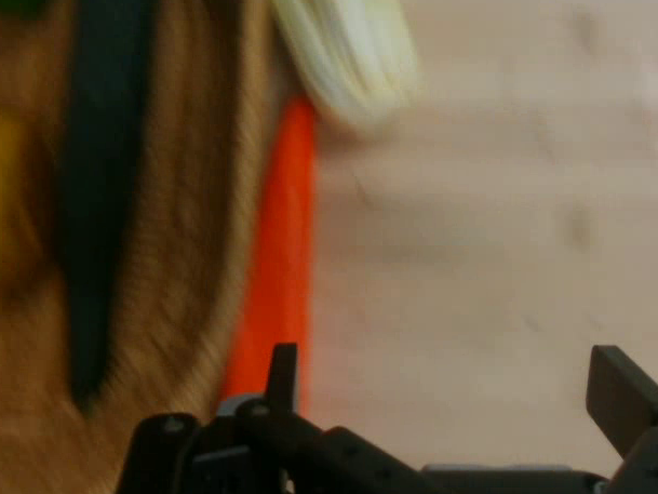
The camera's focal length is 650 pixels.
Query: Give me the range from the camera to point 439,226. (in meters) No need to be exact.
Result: 0.32 m
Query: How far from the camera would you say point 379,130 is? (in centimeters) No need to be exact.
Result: 33 cm
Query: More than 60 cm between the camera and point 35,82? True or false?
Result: False
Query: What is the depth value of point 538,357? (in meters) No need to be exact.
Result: 0.31 m
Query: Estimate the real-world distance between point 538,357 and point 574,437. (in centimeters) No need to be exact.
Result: 4 cm
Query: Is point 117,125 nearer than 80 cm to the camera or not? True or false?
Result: True
